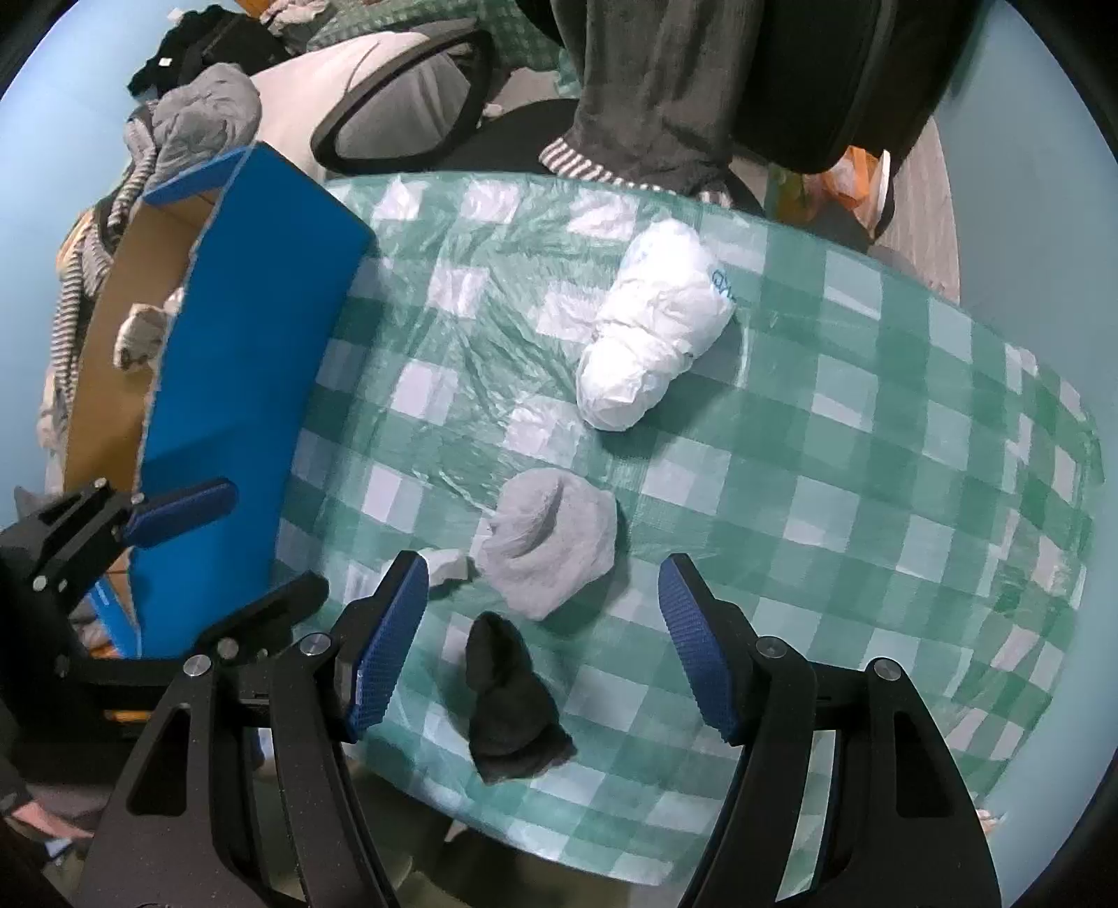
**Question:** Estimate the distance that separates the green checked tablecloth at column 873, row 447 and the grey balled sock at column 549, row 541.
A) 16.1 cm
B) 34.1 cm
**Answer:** A

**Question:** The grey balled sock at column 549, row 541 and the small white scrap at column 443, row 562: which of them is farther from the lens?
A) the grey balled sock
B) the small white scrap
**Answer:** B

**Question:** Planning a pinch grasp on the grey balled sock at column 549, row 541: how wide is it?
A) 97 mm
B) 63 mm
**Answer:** B

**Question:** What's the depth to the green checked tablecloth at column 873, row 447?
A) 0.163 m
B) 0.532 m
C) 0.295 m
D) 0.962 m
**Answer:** A

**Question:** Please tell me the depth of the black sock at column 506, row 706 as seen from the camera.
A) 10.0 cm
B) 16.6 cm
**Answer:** B

